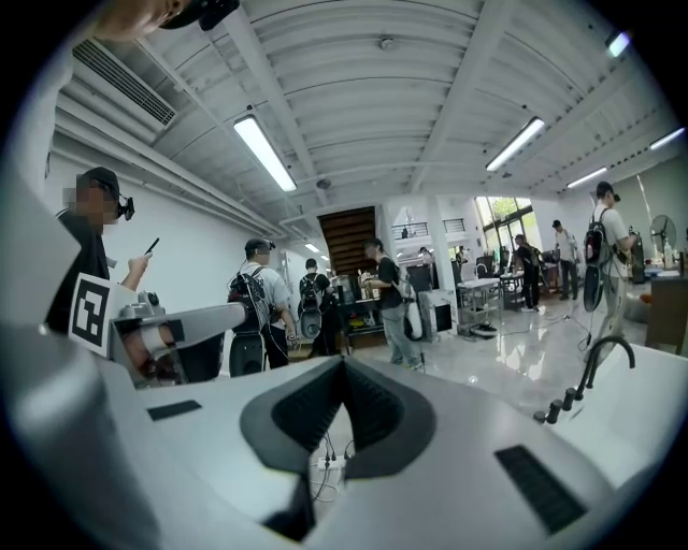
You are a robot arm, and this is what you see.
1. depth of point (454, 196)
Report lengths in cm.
290.1 centimetres
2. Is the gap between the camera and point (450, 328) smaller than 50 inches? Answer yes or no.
No
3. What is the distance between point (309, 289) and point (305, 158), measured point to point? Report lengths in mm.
1688 millimetres
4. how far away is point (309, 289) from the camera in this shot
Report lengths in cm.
220.1 centimetres
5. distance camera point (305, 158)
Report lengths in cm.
167.7 centimetres
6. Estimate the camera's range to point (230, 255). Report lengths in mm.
2433 millimetres
